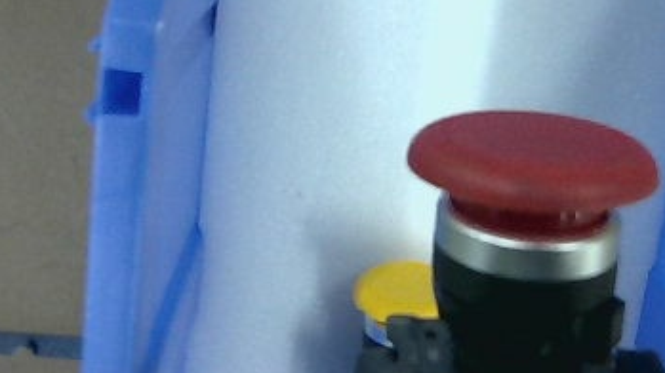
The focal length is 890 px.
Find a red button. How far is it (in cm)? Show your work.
Position in the image: (521, 172)
Opposite edges: (411, 167), (658, 183)
Span in the image = √((658 - 411)² + (183 - 167)²) = 248 px
Physical span ≈ 4.1 cm
Distance from the camera = focal length × physical span / span in the image = 890 × 4.1 / 248 = 14.7 cm
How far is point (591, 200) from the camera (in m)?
0.139
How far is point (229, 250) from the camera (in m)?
0.320
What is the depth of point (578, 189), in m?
0.138
